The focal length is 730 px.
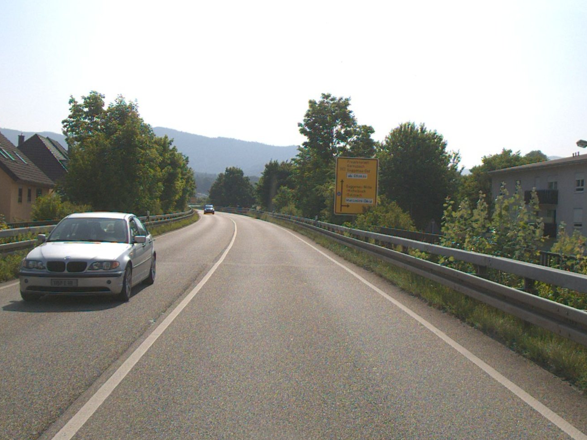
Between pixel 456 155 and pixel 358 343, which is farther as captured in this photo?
pixel 456 155

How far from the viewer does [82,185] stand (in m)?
35.6

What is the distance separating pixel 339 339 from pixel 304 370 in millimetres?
1733

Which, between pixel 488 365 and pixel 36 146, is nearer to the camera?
pixel 488 365

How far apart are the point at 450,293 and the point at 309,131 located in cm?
4724

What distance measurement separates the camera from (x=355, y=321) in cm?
1021

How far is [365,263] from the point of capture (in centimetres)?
1974

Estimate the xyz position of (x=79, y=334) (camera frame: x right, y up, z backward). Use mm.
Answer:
(-2599, -1331, -8854)

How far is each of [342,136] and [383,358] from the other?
49553 mm

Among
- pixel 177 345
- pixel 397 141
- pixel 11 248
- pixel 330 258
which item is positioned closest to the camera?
pixel 177 345

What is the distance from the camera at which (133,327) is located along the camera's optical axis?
375 inches

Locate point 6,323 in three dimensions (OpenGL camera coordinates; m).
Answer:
(-3.84, -1.32, -9.76)

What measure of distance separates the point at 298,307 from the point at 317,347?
3393mm

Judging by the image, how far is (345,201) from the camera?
39.7 metres

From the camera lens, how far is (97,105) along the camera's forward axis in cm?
4037

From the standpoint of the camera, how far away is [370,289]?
14.4 meters

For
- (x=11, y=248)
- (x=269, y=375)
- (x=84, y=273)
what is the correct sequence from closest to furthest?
(x=269, y=375) < (x=84, y=273) < (x=11, y=248)

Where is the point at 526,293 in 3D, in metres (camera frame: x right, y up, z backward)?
(2.85, -0.86, -8.90)

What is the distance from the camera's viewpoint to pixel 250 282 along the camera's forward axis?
15530 millimetres

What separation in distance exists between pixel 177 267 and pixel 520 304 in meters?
12.1

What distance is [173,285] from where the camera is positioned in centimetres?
1479

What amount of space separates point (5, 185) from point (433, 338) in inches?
1891
